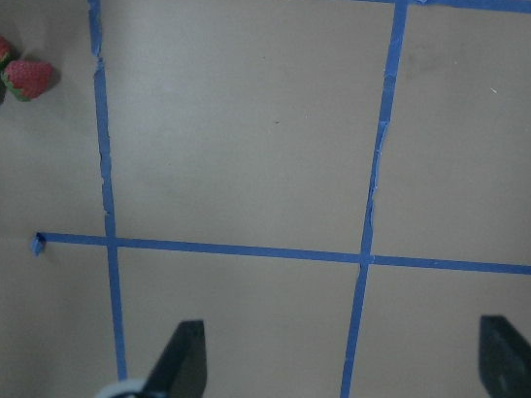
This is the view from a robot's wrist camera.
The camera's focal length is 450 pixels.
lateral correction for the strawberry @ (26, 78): left
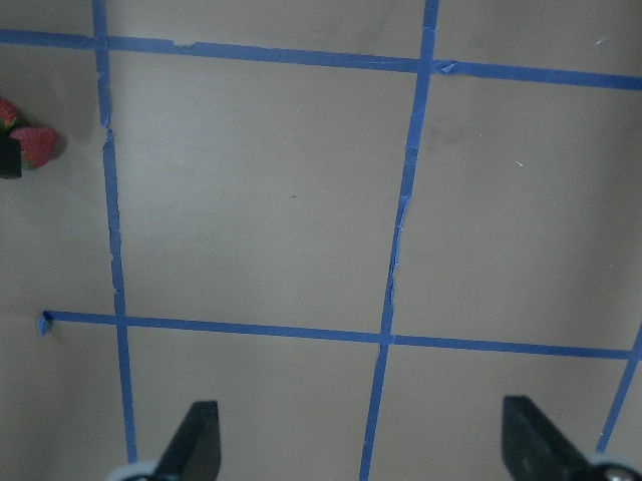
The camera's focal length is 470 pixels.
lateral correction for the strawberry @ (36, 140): left
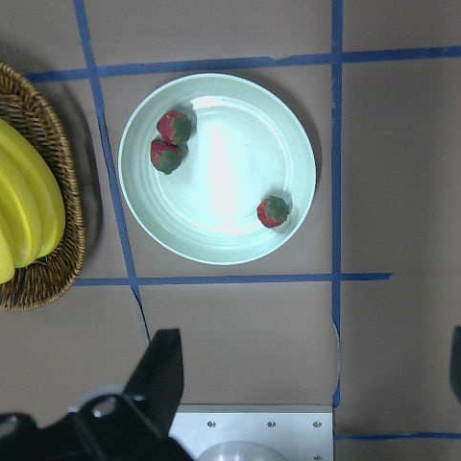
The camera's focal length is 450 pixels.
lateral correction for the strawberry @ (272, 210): left
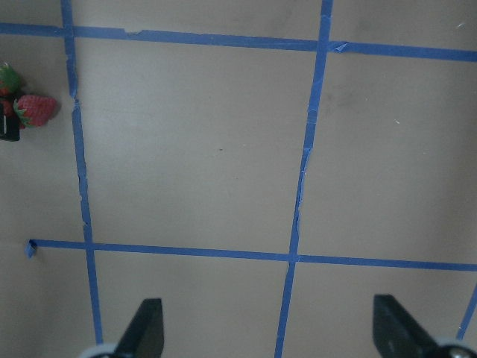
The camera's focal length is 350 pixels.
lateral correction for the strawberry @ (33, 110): left
